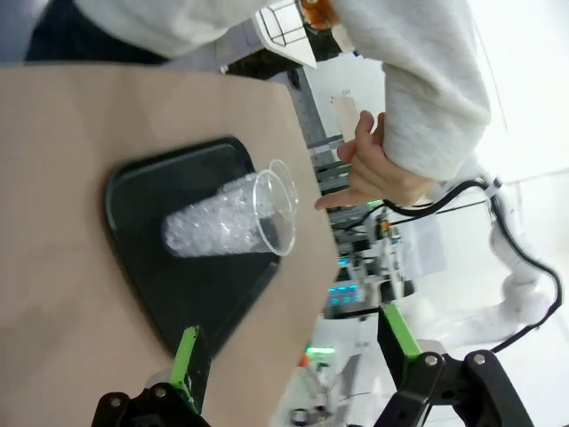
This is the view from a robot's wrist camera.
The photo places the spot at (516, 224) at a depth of 67.4 cm.
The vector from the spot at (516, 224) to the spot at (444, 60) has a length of 65.9 cm.
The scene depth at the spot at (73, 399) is 22.2 cm.
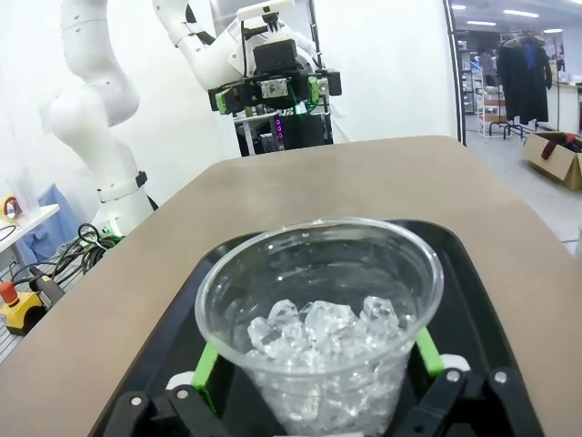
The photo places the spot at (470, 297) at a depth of 20.9 cm.
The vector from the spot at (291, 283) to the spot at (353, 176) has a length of 37.5 cm.
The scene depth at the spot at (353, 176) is 50.1 cm.
